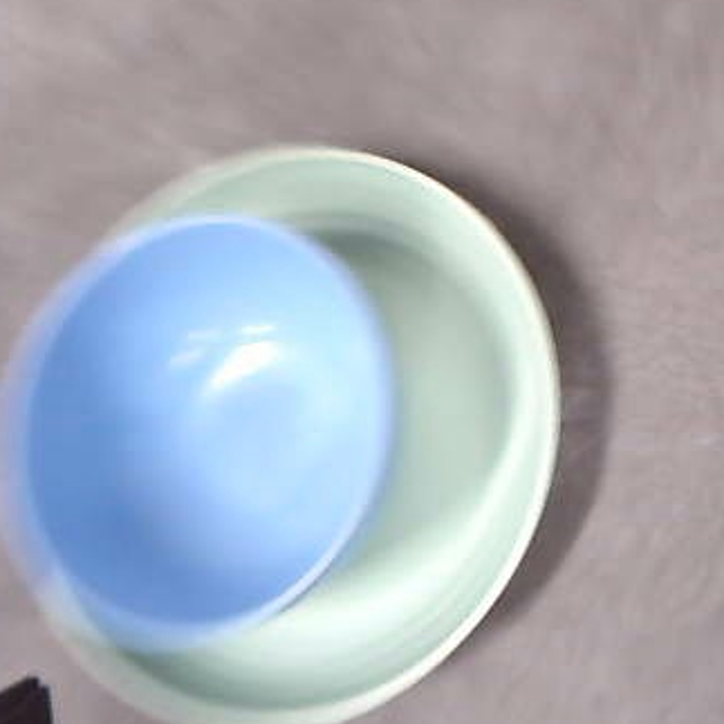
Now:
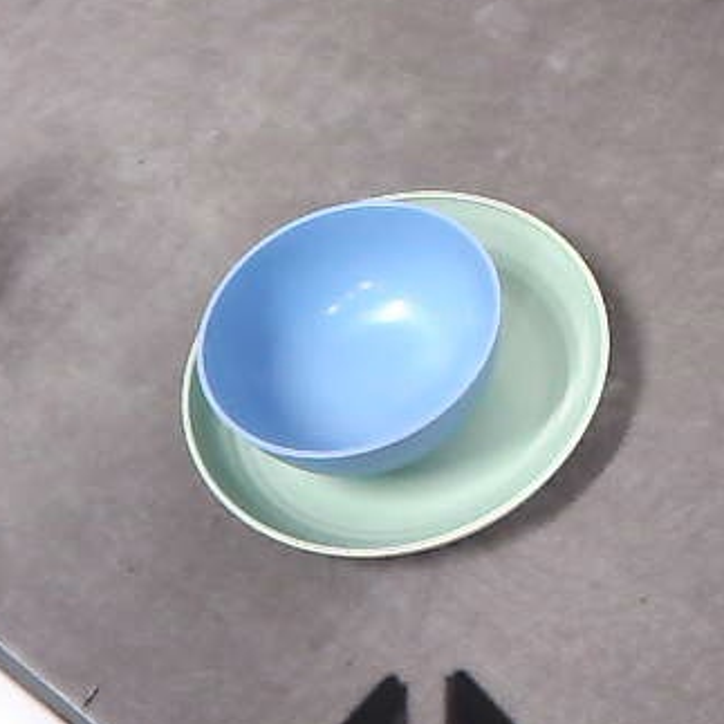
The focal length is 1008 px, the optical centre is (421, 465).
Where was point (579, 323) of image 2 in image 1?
[509, 322]
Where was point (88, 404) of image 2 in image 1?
out of view
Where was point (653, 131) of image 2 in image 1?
out of view
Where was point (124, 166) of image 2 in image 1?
out of view
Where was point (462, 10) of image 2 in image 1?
out of view
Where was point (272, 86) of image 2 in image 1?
out of view
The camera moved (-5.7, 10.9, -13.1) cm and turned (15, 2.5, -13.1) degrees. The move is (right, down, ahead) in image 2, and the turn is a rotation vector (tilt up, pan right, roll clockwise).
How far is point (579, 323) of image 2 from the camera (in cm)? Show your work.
Same point in image 1: (509, 322)
Lens distortion: small
Corrected for the turn = (509, 322) rotated by (-15, -2.5, 13.1) degrees = (465, 604)
Disparity in y = 604 - 323 = 281 px
Pixels from centre = 604 - 465 = 139 px
Depth = (focal length * move down - pixels from centre * move ahead) / disparity = (1008 * 10.9 - 139 * (-13.1)) / 281 = (10987.2 - (-1820.9)) / 281 = 12808.1 / 281 = 45.6 cm
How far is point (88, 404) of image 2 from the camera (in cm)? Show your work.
Same point in image 1: out of view, so can't triangulate
Depth by eye ~ 51.8 cm
